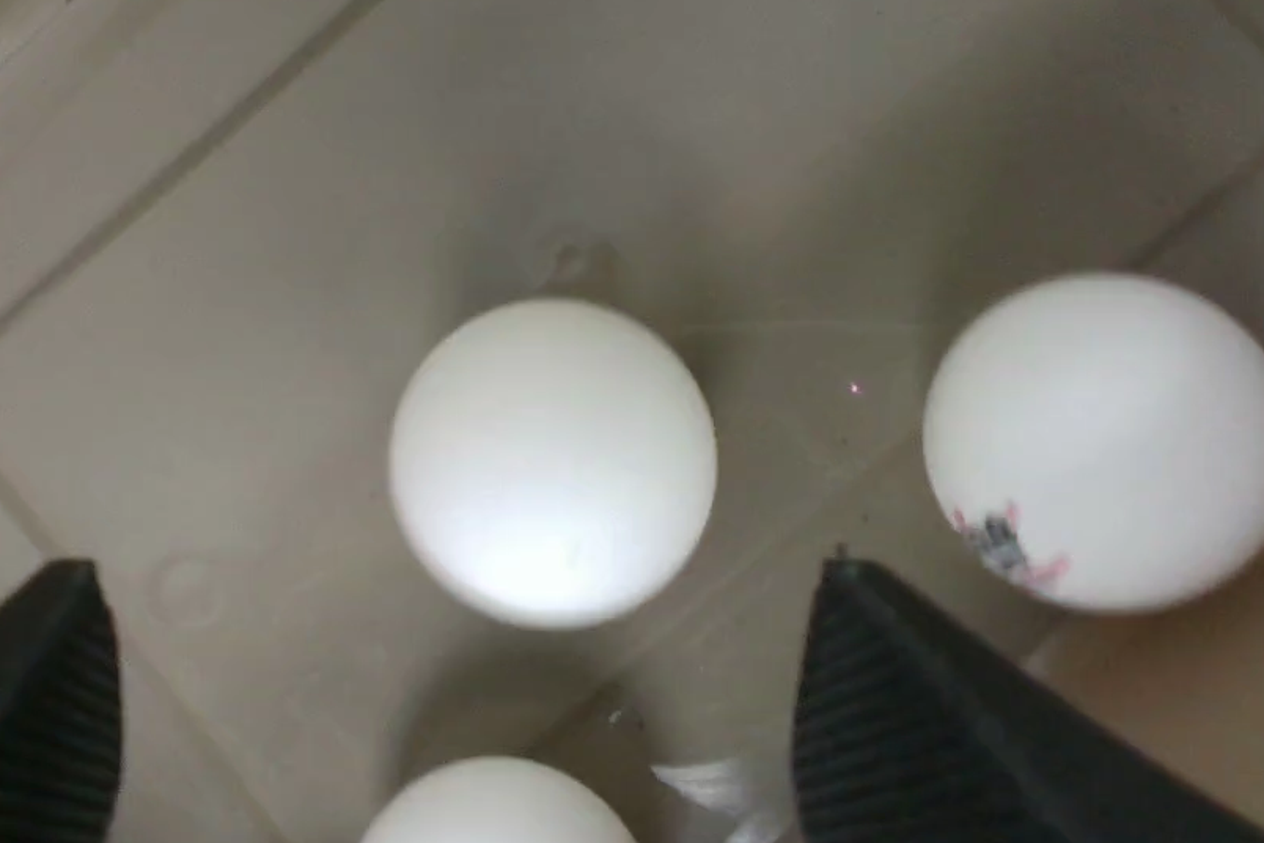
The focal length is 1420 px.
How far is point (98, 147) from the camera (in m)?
0.211
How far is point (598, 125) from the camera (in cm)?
19.7
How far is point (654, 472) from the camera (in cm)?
16.6
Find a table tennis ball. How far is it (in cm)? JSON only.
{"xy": [1107, 411], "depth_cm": 15.2}
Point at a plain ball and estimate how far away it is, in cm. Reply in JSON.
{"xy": [492, 807], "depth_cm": 17.3}
